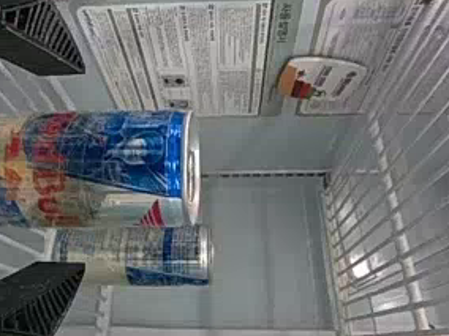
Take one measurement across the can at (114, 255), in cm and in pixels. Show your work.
Actual span ≈ 12.9 cm
Endpoints: (54, 255), (212, 255)
Apparent span = 212 - 54 = 158 px
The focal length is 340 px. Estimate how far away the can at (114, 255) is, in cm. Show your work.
Depth = focal length * actual span / apparent span = 340 * 12.9 / 158 = 27.8 cm
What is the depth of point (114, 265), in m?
0.277
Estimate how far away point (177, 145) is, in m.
0.132
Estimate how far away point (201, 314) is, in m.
0.418
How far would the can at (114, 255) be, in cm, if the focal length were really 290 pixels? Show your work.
Depth = focal length * actual span / apparent span = 290 * 12.9 / 158 = 23.7 cm
